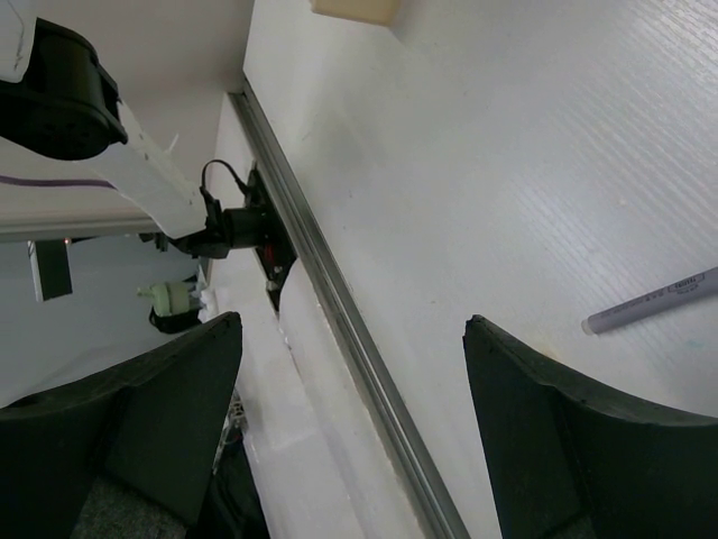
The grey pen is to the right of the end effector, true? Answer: yes
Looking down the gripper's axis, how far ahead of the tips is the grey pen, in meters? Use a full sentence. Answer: In the pointing direction, the distance still to close between the jaws and the grey pen is 0.045 metres.
